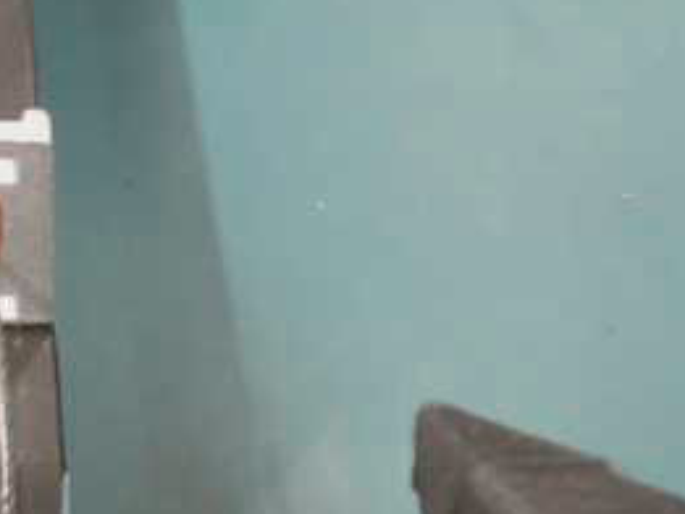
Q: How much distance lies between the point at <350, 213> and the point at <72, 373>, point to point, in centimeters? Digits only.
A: 5.1
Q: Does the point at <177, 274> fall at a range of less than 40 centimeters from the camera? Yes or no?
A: yes
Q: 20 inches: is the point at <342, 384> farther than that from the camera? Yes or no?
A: no
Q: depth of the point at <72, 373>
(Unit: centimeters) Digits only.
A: 22.1
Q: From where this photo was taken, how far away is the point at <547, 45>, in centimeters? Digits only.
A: 28.6
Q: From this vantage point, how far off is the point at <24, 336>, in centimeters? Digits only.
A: 17.8
